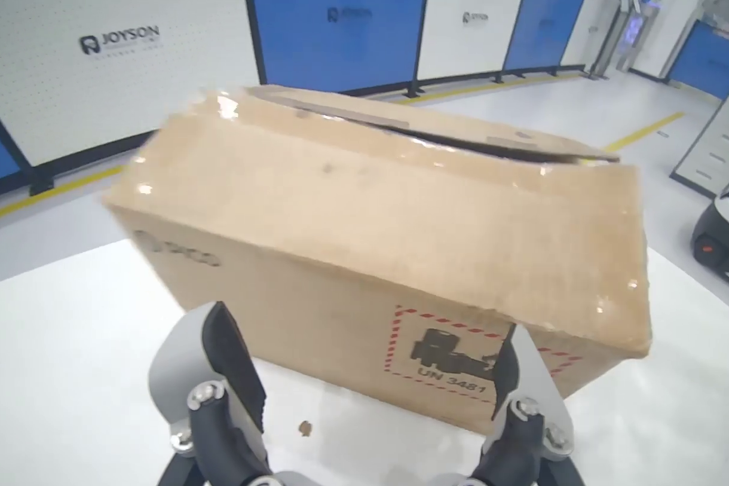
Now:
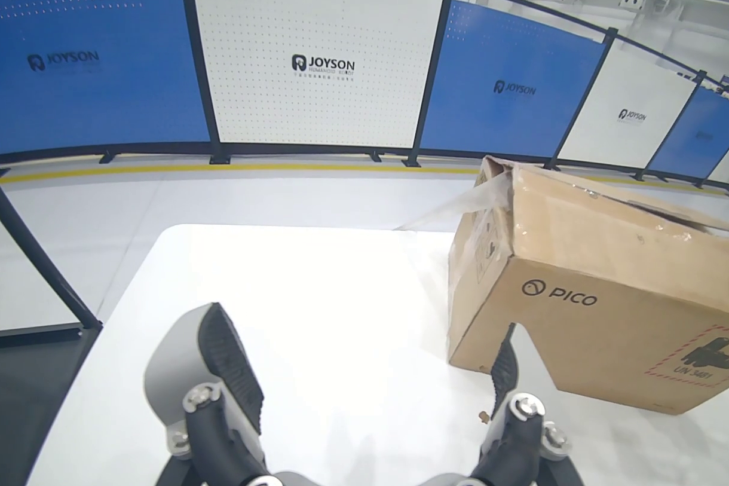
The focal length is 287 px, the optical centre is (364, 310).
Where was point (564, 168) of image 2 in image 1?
[428, 89]
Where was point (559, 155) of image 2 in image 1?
[418, 76]
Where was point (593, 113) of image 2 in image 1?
[436, 23]
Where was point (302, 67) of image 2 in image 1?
[96, 49]
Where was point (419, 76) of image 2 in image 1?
[240, 24]
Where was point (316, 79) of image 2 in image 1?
[118, 57]
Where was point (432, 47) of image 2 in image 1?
out of view
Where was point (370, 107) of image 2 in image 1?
[198, 73]
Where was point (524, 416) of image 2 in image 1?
on the gripper
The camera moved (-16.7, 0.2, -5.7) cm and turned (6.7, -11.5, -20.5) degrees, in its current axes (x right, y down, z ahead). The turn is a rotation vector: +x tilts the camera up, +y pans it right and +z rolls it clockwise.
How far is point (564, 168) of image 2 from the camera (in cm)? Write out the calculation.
Match in image 1: (428, 89)
Lens distortion: too large to triangulate
Estimated depth ≈ 260.6 cm
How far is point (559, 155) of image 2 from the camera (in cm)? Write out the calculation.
Match in image 1: (418, 76)
Lens distortion: too large to triangulate
Estimated depth ≈ 253.1 cm
